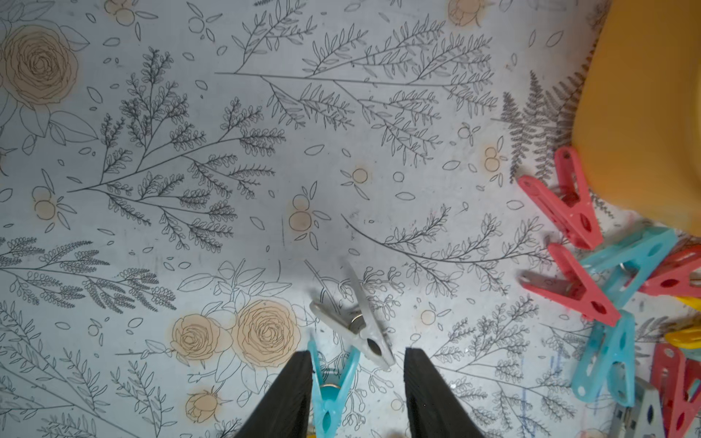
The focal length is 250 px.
Best lateral move for the gripper to clear the teal clothespin located at (612, 341): left.
the location of the red clothespin located at (568, 208) relative to the teal clothespin located at (612, 341), in camera left/right, up/down, forward/back: 0.030 m left, 0.071 m up and 0.005 m back
